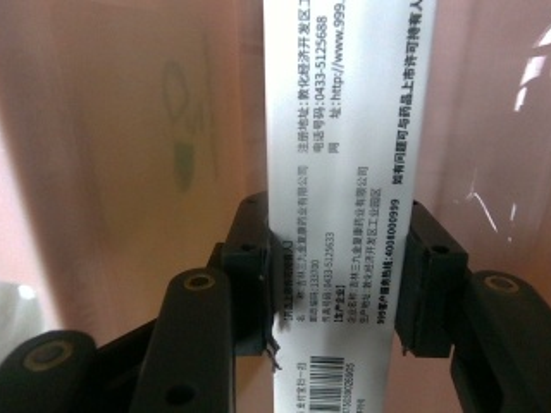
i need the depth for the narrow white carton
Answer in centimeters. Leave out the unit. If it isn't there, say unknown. 7.4
